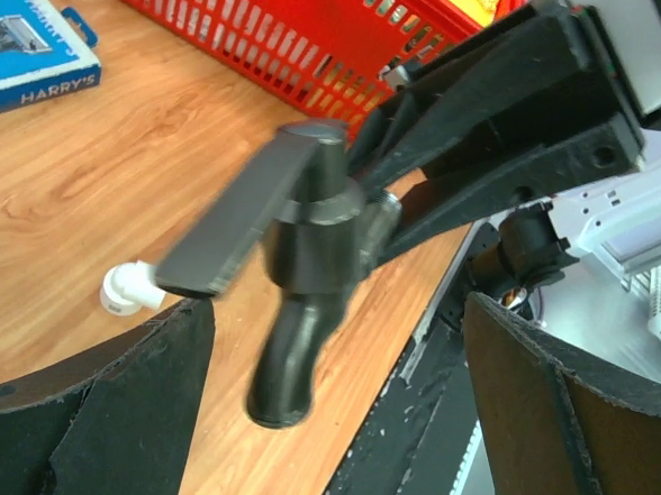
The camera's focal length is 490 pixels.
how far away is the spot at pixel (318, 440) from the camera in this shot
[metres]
0.460
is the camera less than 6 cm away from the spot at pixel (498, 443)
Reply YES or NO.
NO
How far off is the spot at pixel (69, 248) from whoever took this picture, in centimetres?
43.0
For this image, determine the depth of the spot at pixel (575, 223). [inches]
20.5
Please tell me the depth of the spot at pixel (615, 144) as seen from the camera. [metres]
0.173
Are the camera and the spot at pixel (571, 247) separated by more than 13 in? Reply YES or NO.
YES
